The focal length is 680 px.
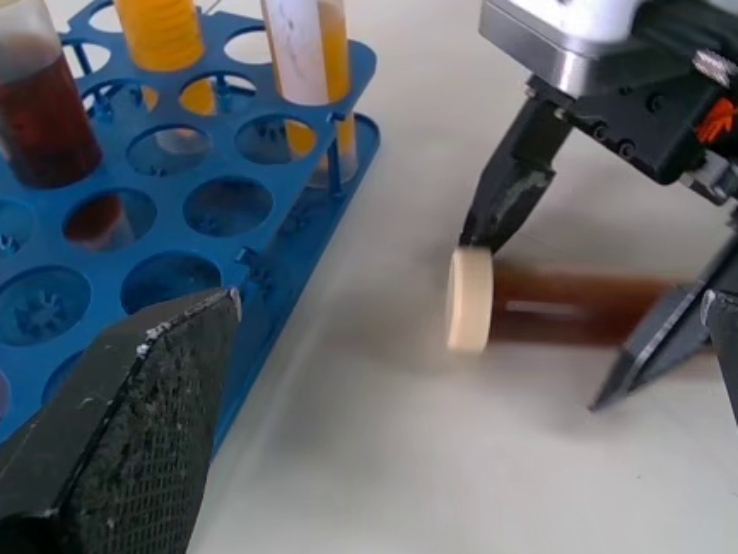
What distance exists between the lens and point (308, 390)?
0.23 m

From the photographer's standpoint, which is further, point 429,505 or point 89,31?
point 89,31

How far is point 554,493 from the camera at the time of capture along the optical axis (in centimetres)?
20.1

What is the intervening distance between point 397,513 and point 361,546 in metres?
0.01

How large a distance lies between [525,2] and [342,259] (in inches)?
5.49

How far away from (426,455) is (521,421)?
0.109 ft

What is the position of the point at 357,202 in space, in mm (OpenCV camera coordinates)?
(-4, -31, 282)

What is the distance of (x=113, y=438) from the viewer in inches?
2.55

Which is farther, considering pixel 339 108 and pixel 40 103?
pixel 339 108

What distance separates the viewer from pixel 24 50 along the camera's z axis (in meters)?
0.19

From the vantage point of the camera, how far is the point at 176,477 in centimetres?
7.7

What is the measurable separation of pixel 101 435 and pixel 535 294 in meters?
0.20

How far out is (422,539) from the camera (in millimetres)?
195

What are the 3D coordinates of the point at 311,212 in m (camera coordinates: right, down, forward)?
(-0.022, -0.026, 0.272)

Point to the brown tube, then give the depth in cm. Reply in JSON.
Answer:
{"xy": [571, 308], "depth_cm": 24.1}

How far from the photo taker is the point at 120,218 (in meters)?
0.22

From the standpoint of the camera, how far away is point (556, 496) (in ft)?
0.66

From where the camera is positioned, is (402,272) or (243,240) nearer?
(243,240)
